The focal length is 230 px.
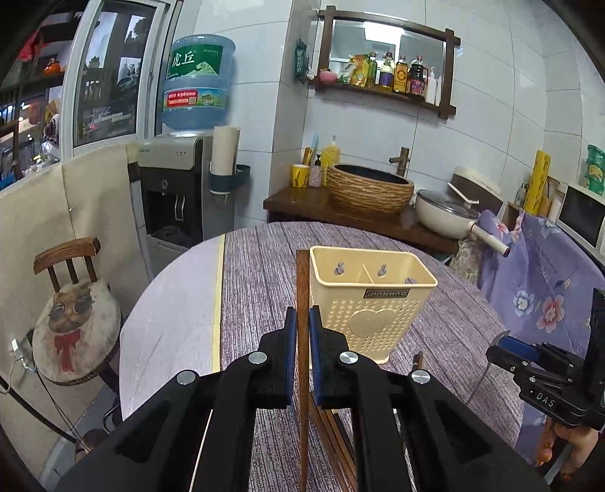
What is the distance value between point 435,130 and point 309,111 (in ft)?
2.195

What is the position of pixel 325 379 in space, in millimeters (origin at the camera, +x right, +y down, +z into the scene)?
(7, 42, 69)

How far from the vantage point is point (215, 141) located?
2.121ft

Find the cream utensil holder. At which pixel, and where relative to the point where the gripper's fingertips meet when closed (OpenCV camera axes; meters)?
[373, 299], offset (0.071, 0.011, 0.095)

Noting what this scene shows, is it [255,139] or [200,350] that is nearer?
[200,350]

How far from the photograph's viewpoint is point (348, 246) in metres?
0.609

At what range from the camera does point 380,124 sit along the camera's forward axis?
100.1 cm

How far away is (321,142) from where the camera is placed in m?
1.123

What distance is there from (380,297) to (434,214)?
676 millimetres

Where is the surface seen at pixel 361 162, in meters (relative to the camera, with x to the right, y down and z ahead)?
(0.302, -0.476, 1.118)

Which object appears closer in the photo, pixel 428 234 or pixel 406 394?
pixel 406 394

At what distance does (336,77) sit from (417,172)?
640 mm

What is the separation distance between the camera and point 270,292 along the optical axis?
413 millimetres

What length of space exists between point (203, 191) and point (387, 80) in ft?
3.137

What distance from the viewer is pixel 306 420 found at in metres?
0.112

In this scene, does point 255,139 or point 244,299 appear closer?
point 244,299

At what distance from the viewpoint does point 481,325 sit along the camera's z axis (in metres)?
0.375

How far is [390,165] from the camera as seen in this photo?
108.3 cm
